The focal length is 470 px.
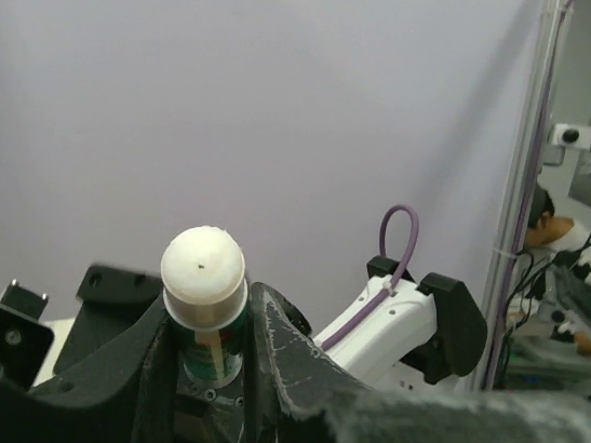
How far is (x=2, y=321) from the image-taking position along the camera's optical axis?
232 mm

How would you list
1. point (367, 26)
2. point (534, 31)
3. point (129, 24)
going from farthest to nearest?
point (534, 31), point (367, 26), point (129, 24)

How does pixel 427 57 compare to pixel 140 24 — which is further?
pixel 427 57

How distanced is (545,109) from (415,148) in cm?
21.6

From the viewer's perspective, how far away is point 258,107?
734 millimetres

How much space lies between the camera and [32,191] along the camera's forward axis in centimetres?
69.5

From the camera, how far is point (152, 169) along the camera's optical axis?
72.3 centimetres

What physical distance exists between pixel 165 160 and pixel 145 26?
0.673ft

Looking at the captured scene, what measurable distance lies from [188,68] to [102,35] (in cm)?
13.8

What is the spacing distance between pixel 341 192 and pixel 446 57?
27.5cm

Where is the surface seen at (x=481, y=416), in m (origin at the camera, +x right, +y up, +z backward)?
(0.014, -0.014, -0.036)

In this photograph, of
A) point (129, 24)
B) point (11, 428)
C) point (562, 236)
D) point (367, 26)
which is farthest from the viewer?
point (562, 236)

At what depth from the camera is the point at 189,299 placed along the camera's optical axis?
9.7 cm

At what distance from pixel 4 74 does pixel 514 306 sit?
1015 millimetres

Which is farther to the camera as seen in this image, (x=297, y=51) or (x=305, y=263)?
(x=305, y=263)

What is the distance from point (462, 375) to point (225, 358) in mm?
435

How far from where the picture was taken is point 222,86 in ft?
2.35

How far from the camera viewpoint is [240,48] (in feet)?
2.33

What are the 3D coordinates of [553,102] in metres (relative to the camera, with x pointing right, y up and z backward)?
(0.418, 0.195, -0.799)

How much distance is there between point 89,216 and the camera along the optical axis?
2.356 ft

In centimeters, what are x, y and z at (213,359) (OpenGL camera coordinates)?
(-2.1, -3.6, -11.9)

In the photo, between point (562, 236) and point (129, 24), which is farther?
point (562, 236)

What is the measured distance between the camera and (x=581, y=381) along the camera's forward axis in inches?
60.22
